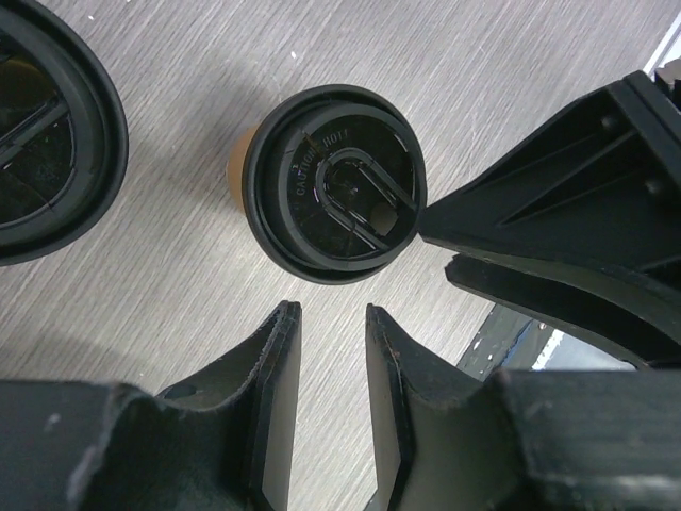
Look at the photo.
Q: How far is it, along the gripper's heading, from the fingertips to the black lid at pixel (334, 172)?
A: 57 mm.
